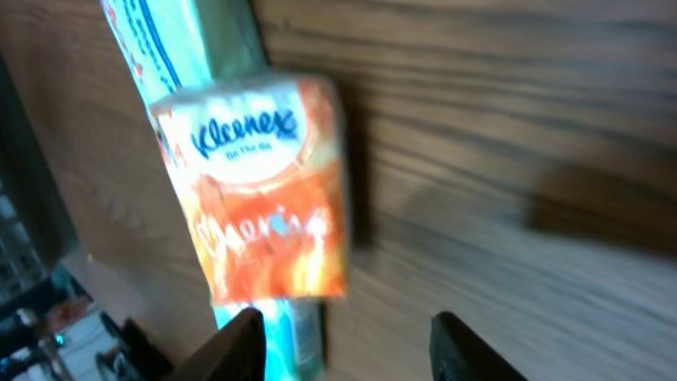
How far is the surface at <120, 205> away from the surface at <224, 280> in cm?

about 24.5 cm

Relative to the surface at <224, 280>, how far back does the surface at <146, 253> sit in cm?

about 20.4 cm

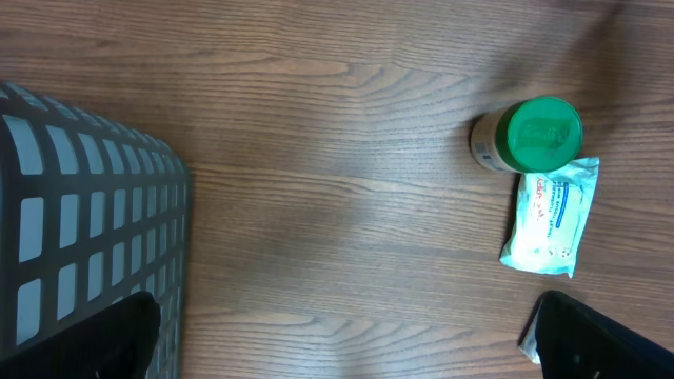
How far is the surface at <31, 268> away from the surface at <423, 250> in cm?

about 33.3 cm

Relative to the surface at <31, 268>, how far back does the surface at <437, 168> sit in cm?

about 23.3 cm

